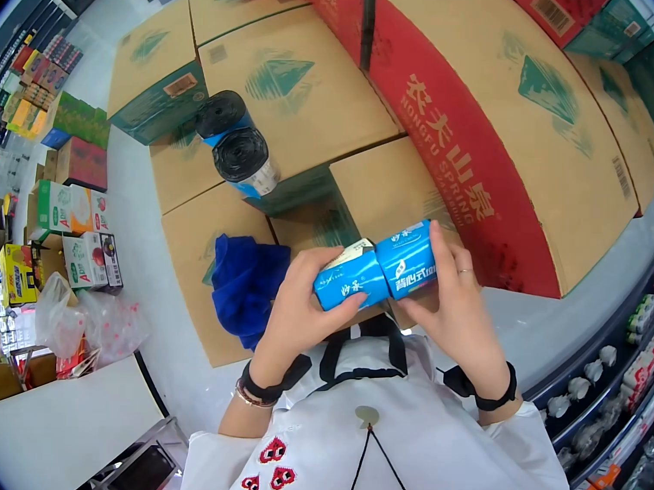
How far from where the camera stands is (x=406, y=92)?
30.3 cm

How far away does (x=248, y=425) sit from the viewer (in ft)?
0.972

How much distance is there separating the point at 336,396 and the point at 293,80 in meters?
0.487

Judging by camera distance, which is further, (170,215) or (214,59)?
(170,215)

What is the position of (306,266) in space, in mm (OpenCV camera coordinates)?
(-23, 24, 301)

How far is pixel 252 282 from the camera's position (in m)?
0.486

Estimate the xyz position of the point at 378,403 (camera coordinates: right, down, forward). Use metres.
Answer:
(0.061, 0.191, 0.275)

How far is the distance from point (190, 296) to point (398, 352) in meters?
0.457

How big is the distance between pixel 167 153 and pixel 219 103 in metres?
0.382

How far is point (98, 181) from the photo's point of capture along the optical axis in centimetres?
141.1

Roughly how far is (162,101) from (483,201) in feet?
2.186

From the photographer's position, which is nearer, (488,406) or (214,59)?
(488,406)

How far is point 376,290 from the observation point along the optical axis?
30.2cm

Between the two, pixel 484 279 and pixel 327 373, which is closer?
pixel 484 279

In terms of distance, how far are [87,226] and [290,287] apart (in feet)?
6.224

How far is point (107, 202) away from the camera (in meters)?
1.518

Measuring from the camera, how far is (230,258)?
504mm

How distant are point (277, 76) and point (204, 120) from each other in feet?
0.563

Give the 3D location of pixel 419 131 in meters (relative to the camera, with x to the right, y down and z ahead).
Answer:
(0.128, -0.158, 0.328)

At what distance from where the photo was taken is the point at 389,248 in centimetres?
30.2

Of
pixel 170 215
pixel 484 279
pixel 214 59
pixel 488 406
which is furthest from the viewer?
pixel 170 215

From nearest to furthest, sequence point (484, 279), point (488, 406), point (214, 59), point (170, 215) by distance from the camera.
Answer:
point (488, 406)
point (484, 279)
point (214, 59)
point (170, 215)

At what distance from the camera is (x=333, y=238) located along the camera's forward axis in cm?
53.4
